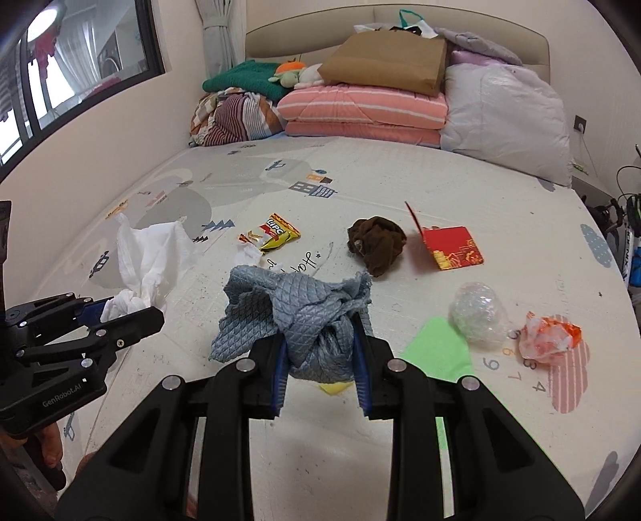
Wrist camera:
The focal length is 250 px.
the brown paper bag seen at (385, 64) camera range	57.7 centimeters
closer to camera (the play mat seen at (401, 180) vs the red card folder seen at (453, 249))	The red card folder
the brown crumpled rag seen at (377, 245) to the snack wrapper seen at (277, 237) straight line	16.3 centimeters
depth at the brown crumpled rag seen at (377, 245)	31.8 centimeters
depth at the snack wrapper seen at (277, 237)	39.3 centimeters
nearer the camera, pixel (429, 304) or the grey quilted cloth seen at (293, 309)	The grey quilted cloth seen at (293, 309)
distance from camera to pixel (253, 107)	83.5 centimeters
